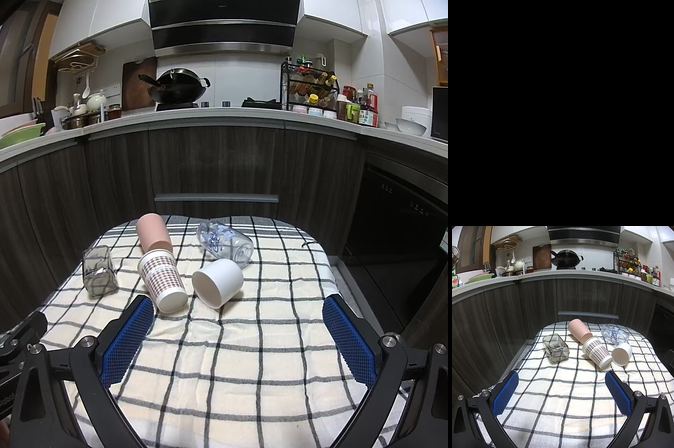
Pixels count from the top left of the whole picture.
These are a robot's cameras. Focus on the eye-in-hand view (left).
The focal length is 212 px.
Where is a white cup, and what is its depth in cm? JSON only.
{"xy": [218, 283], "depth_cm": 30.3}
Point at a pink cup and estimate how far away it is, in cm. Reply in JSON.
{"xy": [154, 234], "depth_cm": 41.9}
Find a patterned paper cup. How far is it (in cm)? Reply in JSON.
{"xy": [162, 279], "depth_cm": 30.8}
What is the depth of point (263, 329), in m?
0.297
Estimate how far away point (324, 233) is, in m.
1.073
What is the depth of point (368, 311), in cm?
80.5
